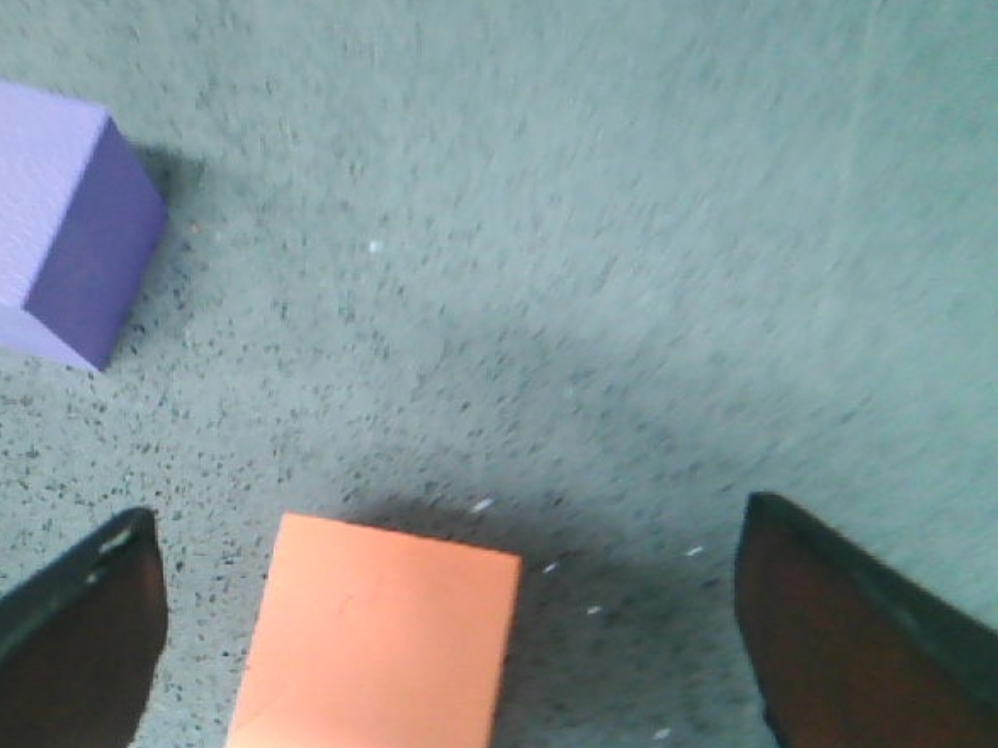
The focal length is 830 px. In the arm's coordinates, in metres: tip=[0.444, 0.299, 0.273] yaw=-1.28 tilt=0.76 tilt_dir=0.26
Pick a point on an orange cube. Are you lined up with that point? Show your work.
Orange cube: pixel (383, 626)
Spot straight below the gripper: (459, 619)
Offset right in the picture ≈ -0.018 m
Offset up in the picture ≈ -0.001 m
Picture right, in the arm's axes = (cos(yaw), sin(yaw)) = (cos(-1.28), sin(-1.28)) = (0.287, -0.958)
Picture up, in the arm's axes = (-sin(yaw), cos(yaw)) = (0.958, 0.287)
Move = offset right × picture right + offset up × picture up = -0.018 × (0.287, -0.958) + (-0.001) × (0.958, 0.287) = (-0.006, 0.017) m
Goal = tip + move = (0.444, 0.299) + (-0.006, 0.017) = (0.438, 0.316) m
Distance to move = √((-0.006)² + 0.017²) = 0.018 m
Lined up (within 0.02 m)? 0.018 < 0.02, so yes
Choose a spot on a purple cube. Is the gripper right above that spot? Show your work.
Purple cube: pixel (36, 209)
Spot straight below the gripper: (459, 619)
Offset right in the picture ≈ -0.111 m
Offset up in the picture ≈ 0.104 m
Picture right, in the arm's axes = (cos(yaw), sin(yaw)) = (cos(-1.28), sin(-1.28)) = (0.287, -0.958)
Picture up, in the arm's axes = (-sin(yaw), cos(yaw)) = (0.958, 0.287)
Move = offset right × picture right + offset up × picture up = -0.111 × (0.287, -0.958) + 0.104 × (0.958, 0.287) = (0.068, 0.136) m
Goal = tip + move = (0.444, 0.299) + (0.068, 0.136) = (0.512, 0.435) m
Distance to move = √(0.068² + 0.136²) = 0.152 m
Lined up (within 0.02 m)? 0.152 ≥ 0.02, so no
